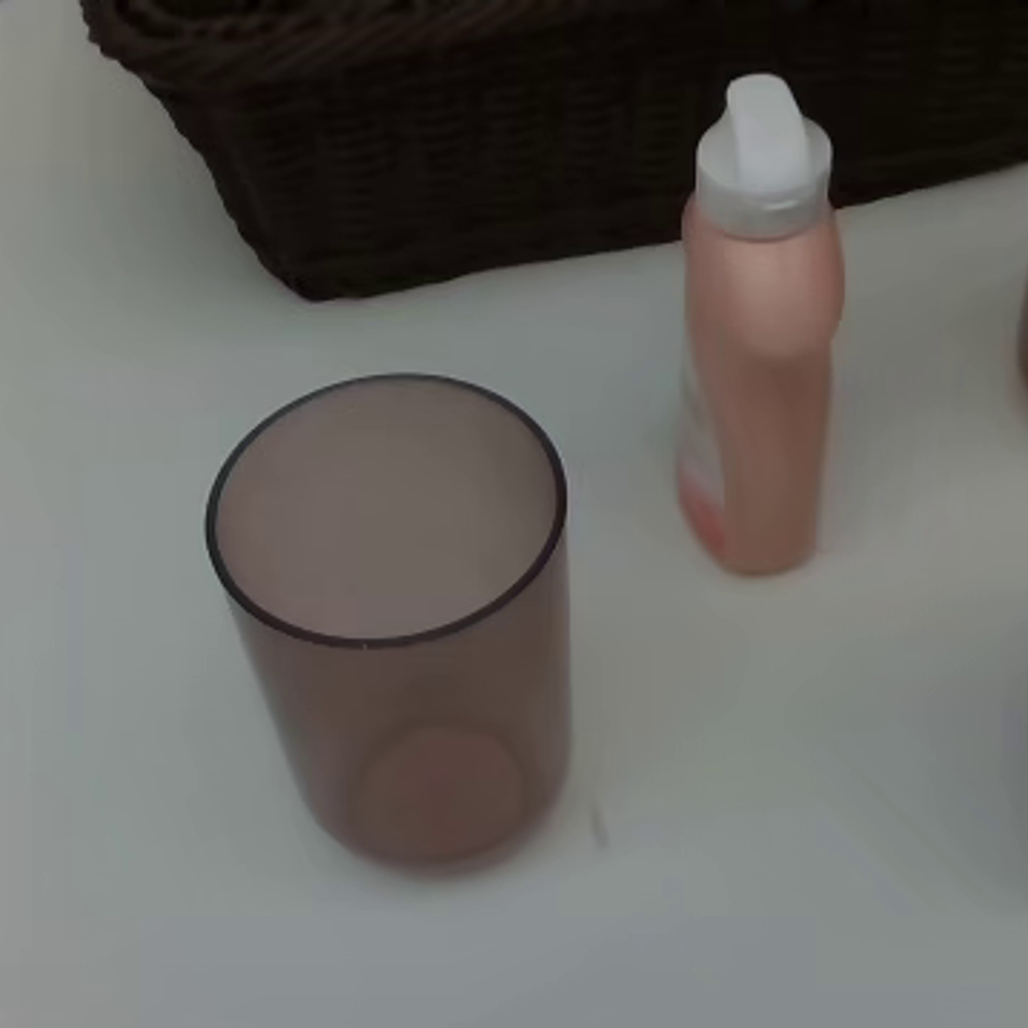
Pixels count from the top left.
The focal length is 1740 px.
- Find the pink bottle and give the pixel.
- (757, 347)
